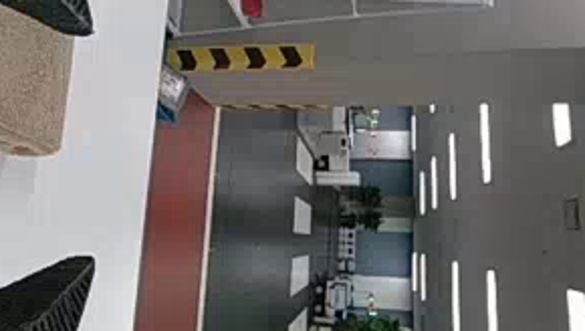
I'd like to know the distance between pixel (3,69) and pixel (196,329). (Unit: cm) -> 317.4 centimetres
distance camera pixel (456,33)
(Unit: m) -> 2.061 metres
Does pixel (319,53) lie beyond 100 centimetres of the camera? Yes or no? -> Yes
